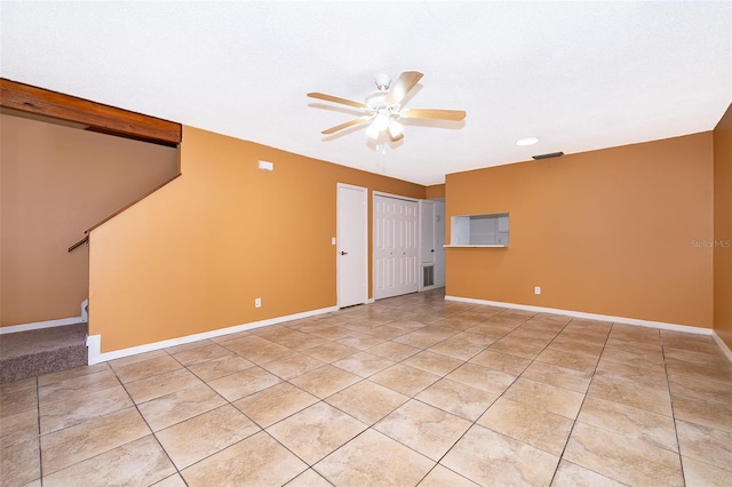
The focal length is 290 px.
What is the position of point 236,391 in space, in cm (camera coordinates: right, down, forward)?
(-103, 118, 233)

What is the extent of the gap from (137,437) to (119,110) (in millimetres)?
3049

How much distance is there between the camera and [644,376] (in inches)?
100

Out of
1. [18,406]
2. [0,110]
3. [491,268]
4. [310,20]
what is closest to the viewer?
[310,20]

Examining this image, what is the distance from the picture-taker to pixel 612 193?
13.9 ft

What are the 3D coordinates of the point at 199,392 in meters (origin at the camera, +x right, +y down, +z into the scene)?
(-1.31, 1.18, 2.31)

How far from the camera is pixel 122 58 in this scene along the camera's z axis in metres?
2.17

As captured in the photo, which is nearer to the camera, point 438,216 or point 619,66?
point 619,66

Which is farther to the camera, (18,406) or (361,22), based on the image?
(18,406)

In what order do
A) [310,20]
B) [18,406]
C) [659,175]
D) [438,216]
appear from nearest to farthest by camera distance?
[310,20]
[18,406]
[659,175]
[438,216]

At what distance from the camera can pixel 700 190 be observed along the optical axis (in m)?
3.68

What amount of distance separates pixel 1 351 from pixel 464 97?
189 inches

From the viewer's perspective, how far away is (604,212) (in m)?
4.29

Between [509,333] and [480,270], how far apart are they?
1.88m

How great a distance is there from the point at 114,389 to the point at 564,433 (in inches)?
130

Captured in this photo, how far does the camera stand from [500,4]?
65.1 inches

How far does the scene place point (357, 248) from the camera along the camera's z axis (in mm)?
5484

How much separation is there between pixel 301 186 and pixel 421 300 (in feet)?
10.7

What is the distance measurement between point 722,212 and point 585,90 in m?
2.37

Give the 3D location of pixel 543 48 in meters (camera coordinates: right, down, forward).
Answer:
(1.23, -1.35, 2.03)

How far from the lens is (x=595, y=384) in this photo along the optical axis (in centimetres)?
242

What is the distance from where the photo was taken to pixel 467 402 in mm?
2148

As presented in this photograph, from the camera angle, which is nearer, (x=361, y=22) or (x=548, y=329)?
(x=361, y=22)
